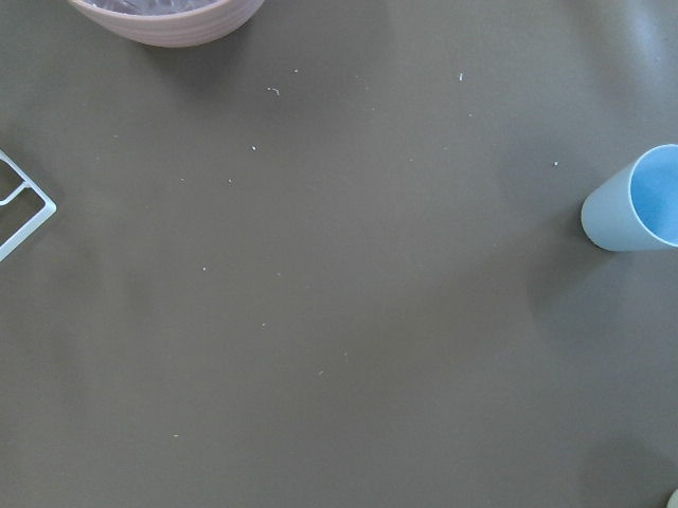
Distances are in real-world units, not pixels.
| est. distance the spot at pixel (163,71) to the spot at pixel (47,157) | 12.5 centimetres |
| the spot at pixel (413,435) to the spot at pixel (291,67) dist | 33.7 centimetres |
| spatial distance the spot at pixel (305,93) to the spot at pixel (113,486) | 36.5 centimetres |
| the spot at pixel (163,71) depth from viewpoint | 43.7 centimetres |
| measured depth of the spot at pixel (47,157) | 42.3 centimetres |
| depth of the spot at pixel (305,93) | 44.1 centimetres |
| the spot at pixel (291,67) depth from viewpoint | 44.4 centimetres |
